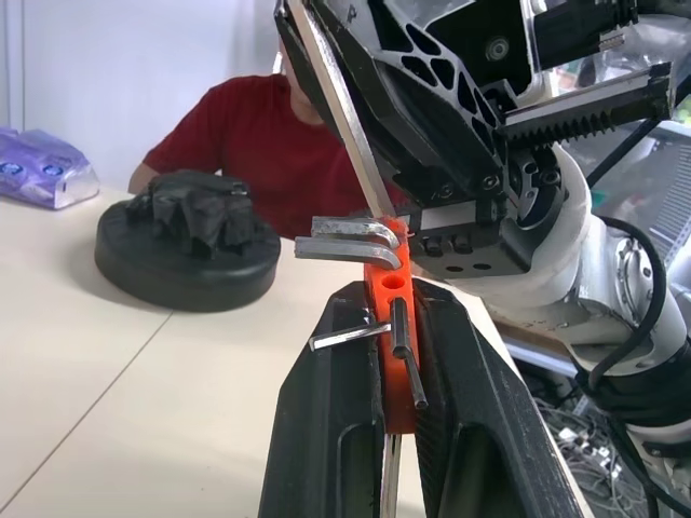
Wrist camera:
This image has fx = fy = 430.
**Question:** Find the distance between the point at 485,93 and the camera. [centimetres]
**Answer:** 13.0

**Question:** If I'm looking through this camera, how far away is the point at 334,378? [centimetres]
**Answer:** 6.2

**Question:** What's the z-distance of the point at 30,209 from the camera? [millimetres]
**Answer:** 497

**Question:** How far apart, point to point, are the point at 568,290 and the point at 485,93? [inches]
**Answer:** 3.9

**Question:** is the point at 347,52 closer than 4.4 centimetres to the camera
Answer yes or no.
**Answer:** no

